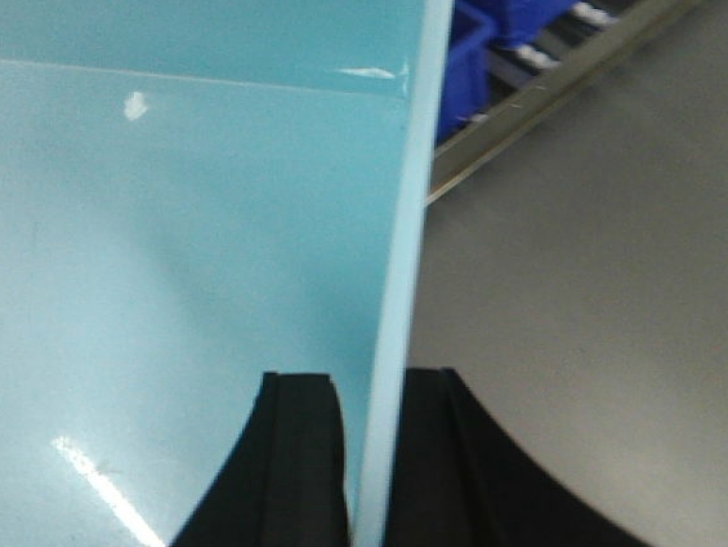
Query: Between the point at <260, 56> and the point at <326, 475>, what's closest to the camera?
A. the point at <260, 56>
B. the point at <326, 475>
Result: B
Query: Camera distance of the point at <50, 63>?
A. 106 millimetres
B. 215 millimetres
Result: B
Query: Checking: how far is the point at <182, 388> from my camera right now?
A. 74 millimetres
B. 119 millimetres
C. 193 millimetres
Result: C
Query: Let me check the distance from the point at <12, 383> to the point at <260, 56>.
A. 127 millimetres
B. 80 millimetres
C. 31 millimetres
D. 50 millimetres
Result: A
